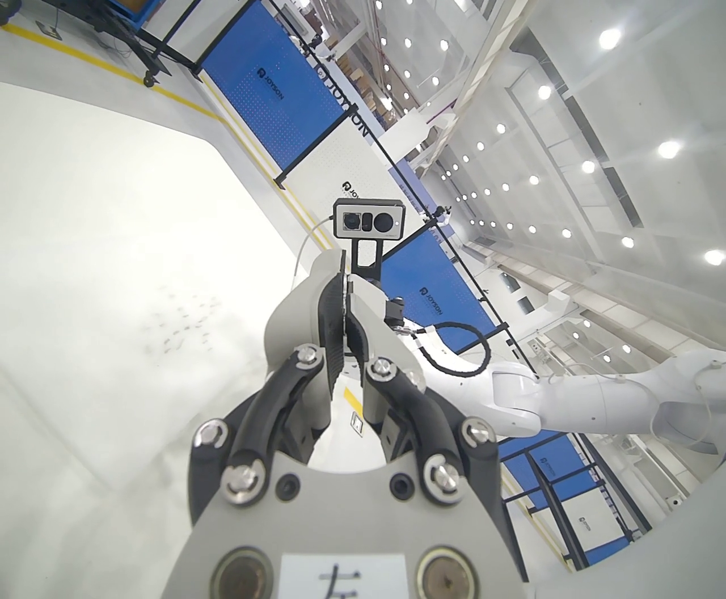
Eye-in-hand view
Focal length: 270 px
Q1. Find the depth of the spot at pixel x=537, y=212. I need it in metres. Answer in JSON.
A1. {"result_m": 6.67}

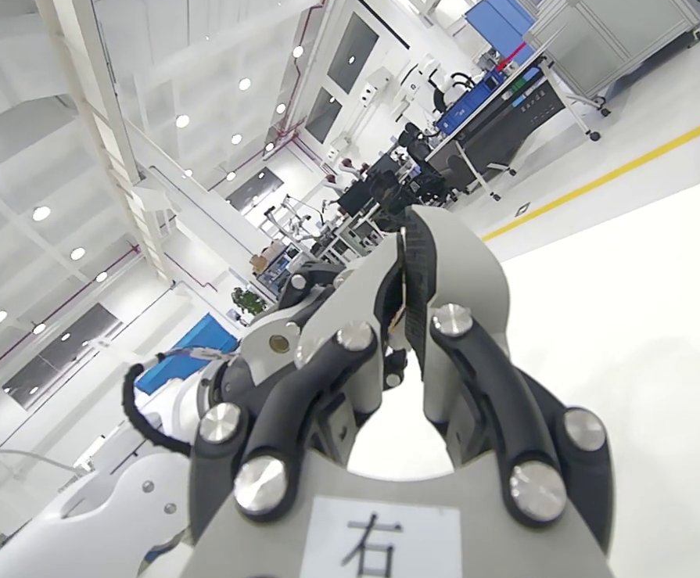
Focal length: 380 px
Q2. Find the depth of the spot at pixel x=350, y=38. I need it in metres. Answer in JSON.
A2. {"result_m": 6.22}

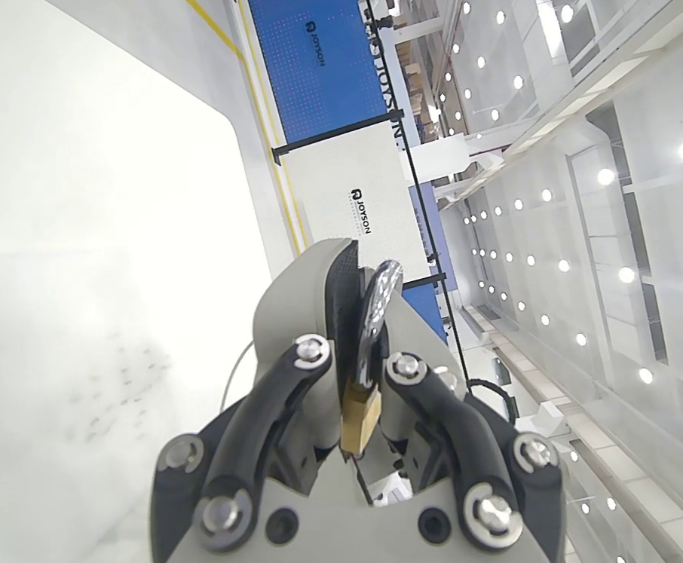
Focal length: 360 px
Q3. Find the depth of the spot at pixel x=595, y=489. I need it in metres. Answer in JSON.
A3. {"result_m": 6.95}

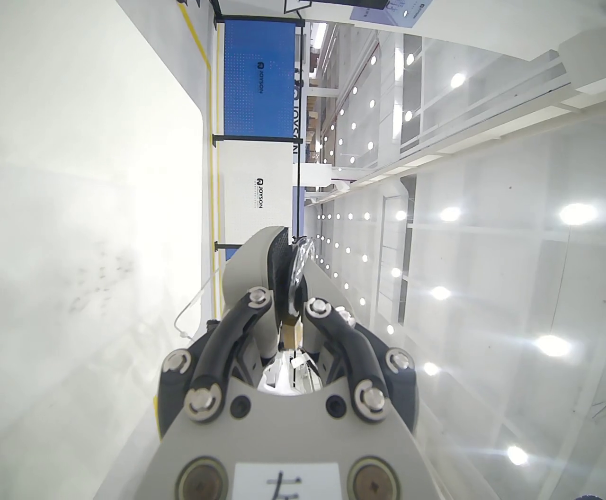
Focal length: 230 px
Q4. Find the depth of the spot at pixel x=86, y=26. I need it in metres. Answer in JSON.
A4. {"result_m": 0.20}

